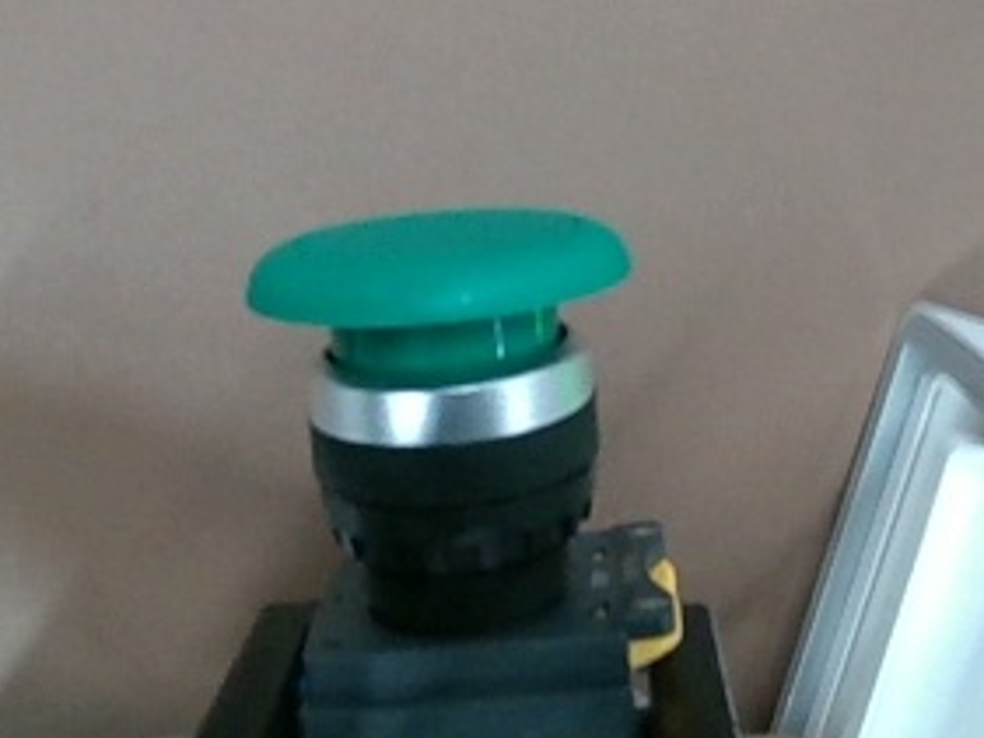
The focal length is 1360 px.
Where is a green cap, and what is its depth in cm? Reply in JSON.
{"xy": [428, 299], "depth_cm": 13.5}
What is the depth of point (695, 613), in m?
0.155
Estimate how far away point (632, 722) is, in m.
0.134
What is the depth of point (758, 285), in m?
0.408
